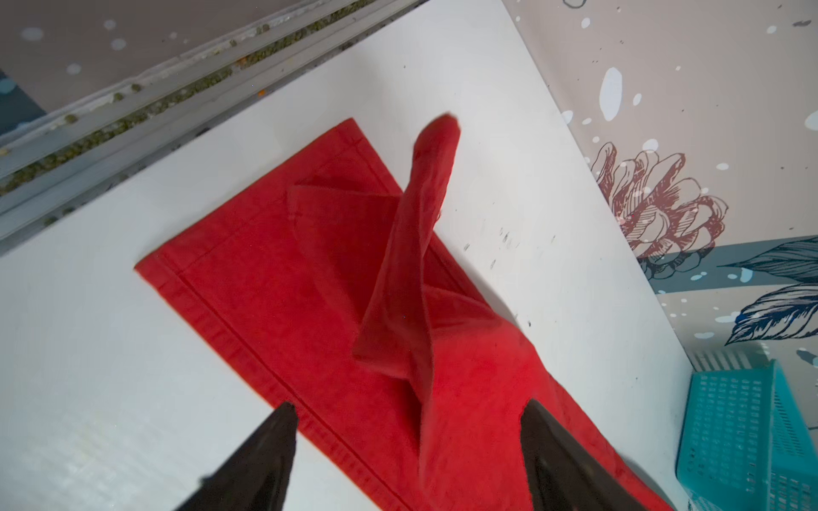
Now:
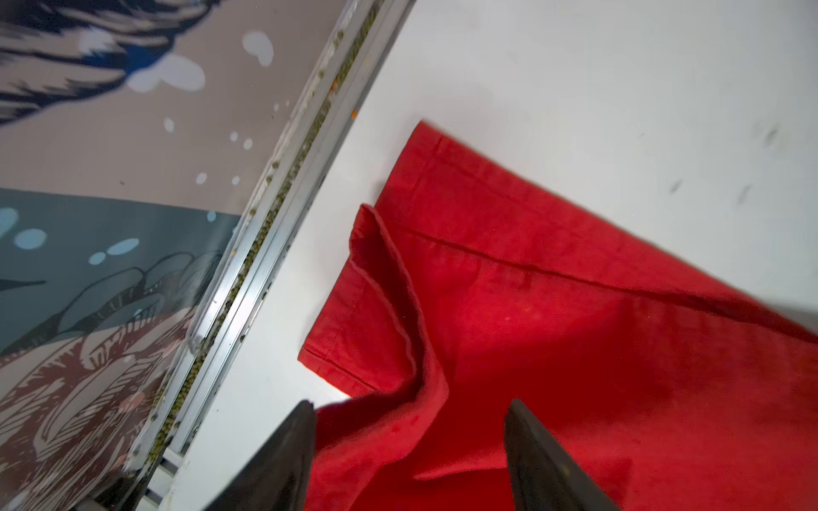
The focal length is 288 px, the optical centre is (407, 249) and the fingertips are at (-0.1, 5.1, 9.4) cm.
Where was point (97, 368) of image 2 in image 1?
out of view
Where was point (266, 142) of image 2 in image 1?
[141, 59]
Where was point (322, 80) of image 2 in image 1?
[232, 48]
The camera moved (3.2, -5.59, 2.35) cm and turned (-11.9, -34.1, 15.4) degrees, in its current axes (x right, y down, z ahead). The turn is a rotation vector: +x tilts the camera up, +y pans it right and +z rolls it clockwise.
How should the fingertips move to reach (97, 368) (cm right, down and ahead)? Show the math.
In image 1: out of view, so can't triangulate
Depth: about 19.7 cm
Right of the camera: about -21.3 cm
Down from the camera: about 7.7 cm
From the fingertips = (right, down, depth) - fingertips = (-21.3, 7.7, 19.7) - (-0.1, 5.1, 9.4) = (-21.2, 2.6, 10.3) cm
Between the fingers? no
